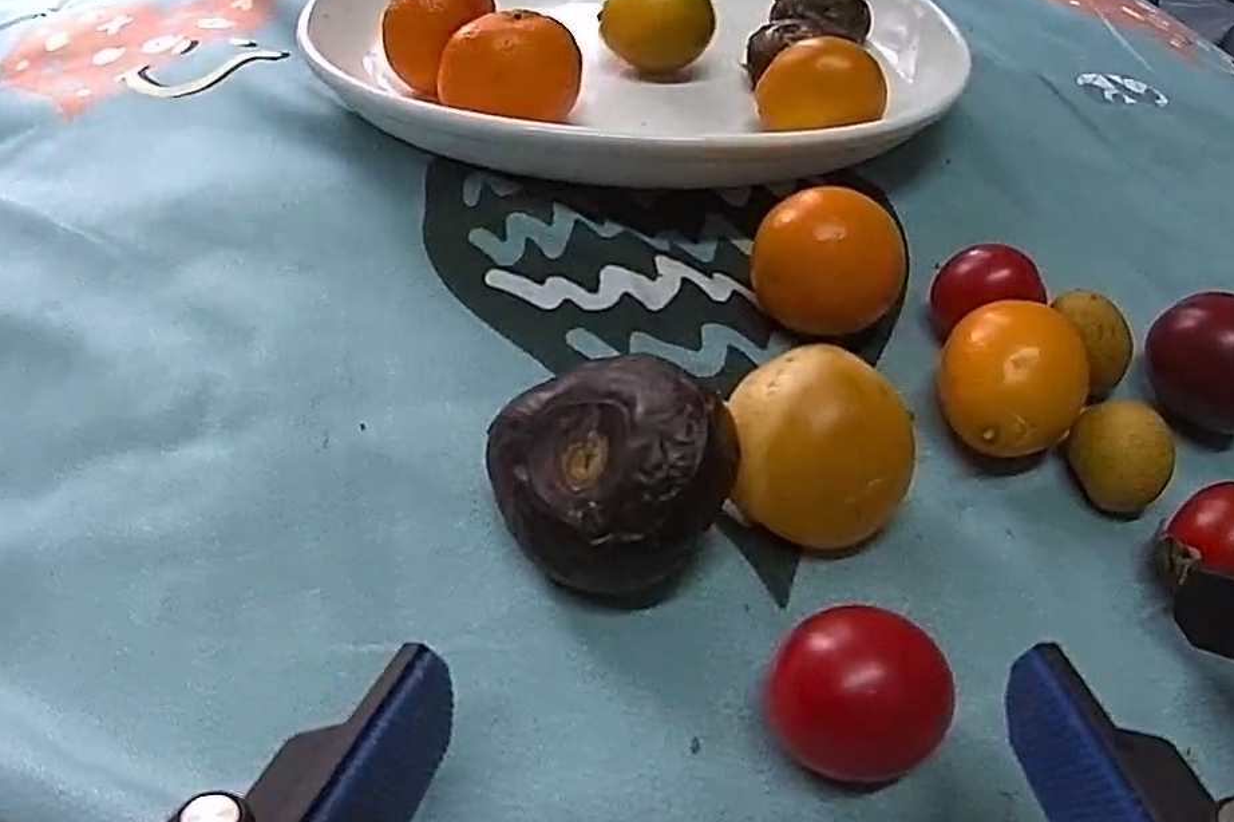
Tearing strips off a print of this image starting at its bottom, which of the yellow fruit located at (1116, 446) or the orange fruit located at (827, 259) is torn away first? the yellow fruit
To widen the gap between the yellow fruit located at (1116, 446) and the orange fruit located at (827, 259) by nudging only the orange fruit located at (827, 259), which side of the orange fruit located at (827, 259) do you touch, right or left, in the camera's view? right
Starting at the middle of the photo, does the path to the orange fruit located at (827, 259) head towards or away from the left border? away from
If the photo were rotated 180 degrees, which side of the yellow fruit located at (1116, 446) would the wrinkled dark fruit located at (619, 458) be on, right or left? right
